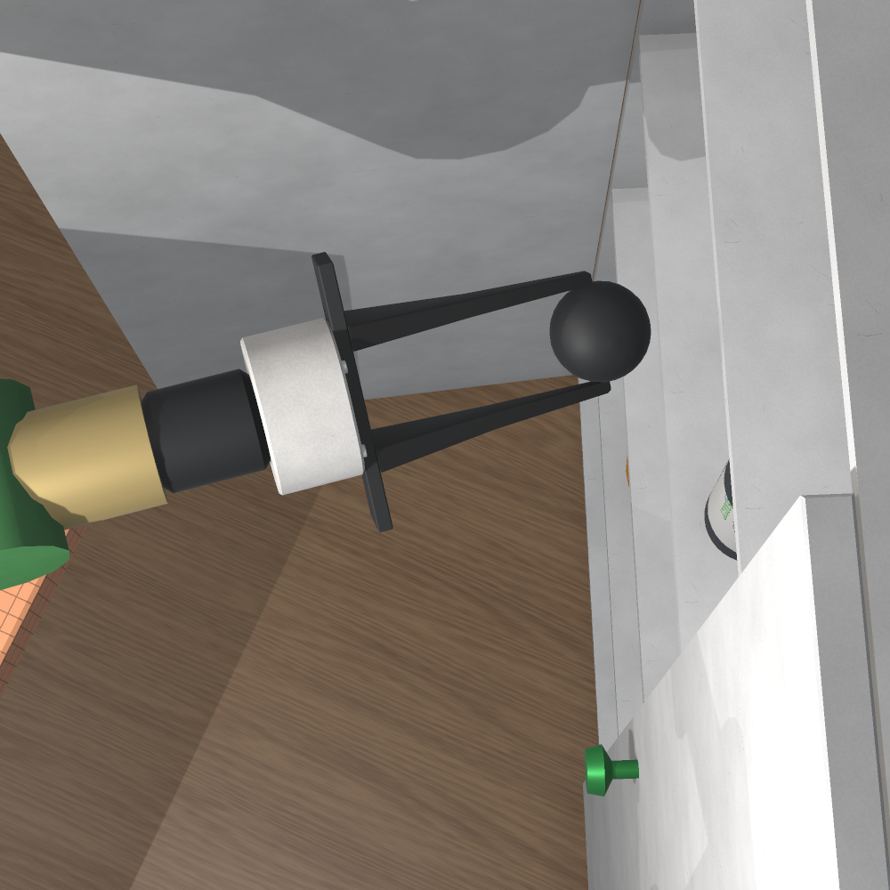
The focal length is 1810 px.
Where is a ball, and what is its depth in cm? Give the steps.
Location: (600, 331)
Opposite edges: (549, 331), (651, 331)
Size in the image = 651 − 549 = 102 px
Real size ≈ 3.9 cm
Depth = focal length × real size ÷ size in the image = 1810 × 3.9 ÷ 102 = 69.2 cm
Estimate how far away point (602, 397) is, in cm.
134.9
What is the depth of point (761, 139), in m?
0.720
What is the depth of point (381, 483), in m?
0.701
